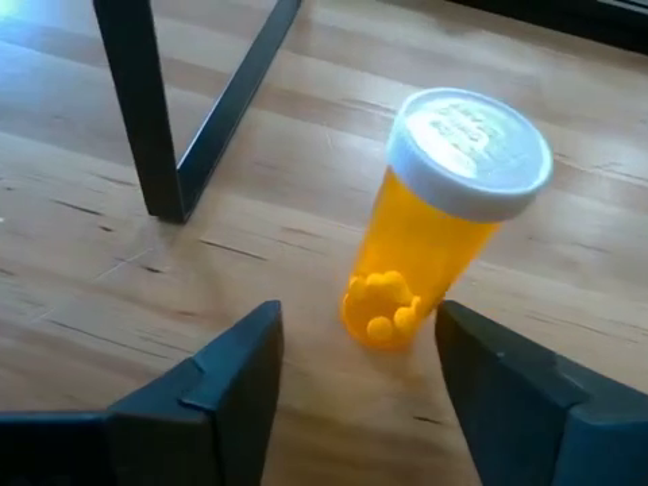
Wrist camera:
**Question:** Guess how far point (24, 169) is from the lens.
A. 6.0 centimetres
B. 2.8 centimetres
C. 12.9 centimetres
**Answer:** C. 12.9 centimetres

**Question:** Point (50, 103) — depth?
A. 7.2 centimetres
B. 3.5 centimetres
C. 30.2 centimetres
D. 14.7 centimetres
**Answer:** D. 14.7 centimetres

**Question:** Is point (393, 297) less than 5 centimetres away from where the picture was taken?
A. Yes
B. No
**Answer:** B. No

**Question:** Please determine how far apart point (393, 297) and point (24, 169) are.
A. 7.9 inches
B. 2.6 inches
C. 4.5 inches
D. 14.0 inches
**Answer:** C. 4.5 inches

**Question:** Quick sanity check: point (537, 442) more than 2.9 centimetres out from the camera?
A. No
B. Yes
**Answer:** B. Yes

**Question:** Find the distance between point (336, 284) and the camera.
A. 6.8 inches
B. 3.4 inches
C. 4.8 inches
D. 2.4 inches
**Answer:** C. 4.8 inches

